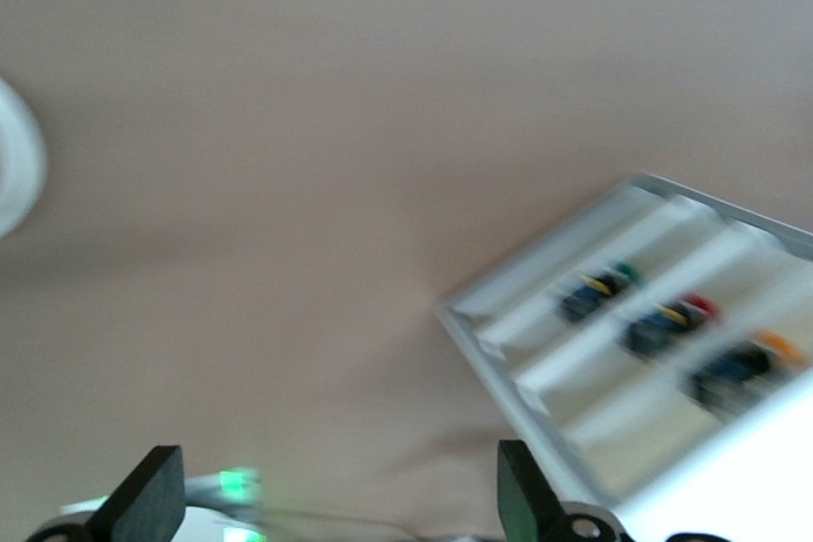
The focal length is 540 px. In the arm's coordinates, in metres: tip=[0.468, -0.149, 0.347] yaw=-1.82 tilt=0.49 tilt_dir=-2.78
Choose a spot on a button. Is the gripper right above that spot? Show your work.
Button: at (747, 367)
Going straight down, the gripper lands at: (244, 145)
Error right in the image ≈ 0.344 m
Error up in the image ≈ -0.143 m
Image right, in the arm's axes = (cos(yaw), sin(yaw)) = (cos(-1.82), sin(-1.82)) = (-0.247, -0.969)
Image up, in the arm's axes = (-sin(yaw), cos(yaw)) = (0.969, -0.247)
Move = error right * image right + error up * image up = 0.344 * (-0.247, -0.969) + (-0.143) * (0.969, -0.247) = (-0.224, -0.298) m
Target = tip + move = (0.468, -0.149) + (-0.224, -0.298) = (0.244, -0.447) m
Length of the move = sqrt((-0.224)^2 + (-0.298)^2) = 0.373 m
Lined up (within 0.02 m)? 0.373 >= 0.02, so no
